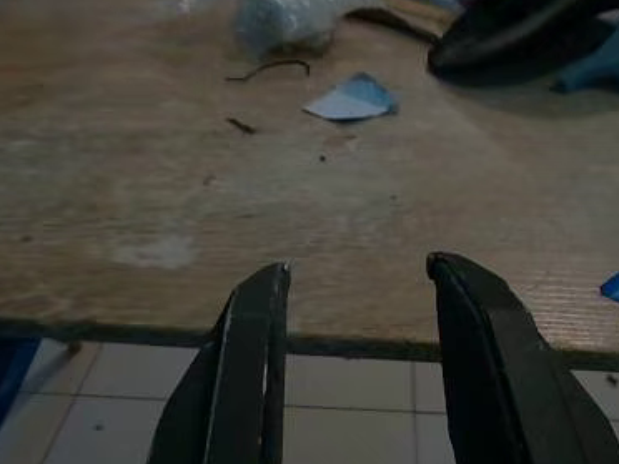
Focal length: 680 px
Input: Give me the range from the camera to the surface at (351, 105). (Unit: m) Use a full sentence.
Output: The z-distance from the camera to the surface at (351, 105) is 0.348 m.
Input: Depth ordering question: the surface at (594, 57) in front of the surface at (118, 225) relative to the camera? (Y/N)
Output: N
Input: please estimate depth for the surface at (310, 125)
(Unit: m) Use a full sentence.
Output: From the viewpoint of this photo, the surface at (310, 125) is 0.336 m away.
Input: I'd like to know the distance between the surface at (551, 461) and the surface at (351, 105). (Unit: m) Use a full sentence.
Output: The straight-line distance between the surface at (551, 461) and the surface at (351, 105) is 0.293 m.
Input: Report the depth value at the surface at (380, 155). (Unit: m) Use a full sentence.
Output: The surface at (380, 155) is at a depth of 0.305 m.
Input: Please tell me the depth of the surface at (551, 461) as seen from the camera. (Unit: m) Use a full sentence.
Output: The surface at (551, 461) has a depth from the camera of 0.068 m.
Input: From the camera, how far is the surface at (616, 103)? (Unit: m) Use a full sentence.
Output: From where the picture was taken, the surface at (616, 103) is about 0.323 m away.
